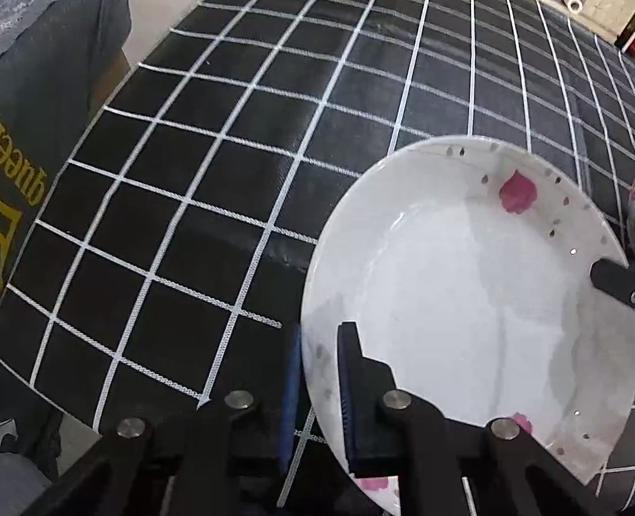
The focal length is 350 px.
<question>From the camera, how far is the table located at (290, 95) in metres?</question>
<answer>approx. 0.216 m</answer>
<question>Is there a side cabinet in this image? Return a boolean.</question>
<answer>false</answer>
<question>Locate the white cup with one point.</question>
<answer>can't see any white cup</answer>
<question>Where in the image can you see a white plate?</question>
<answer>(462, 289)</answer>
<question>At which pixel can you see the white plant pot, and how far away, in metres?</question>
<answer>not in frame</answer>
